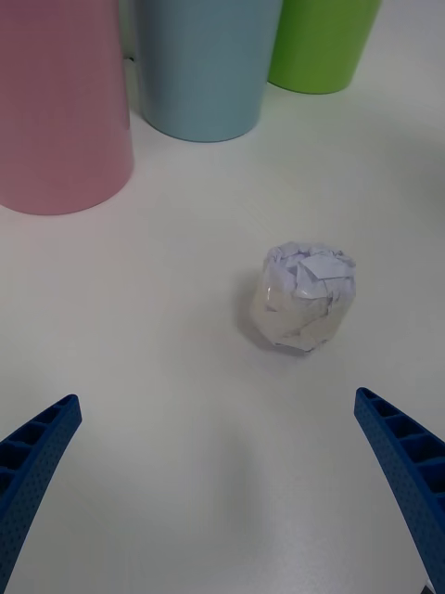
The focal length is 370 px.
I'm curious how wide the trash is. A rough figure will do. Answer: 6 cm
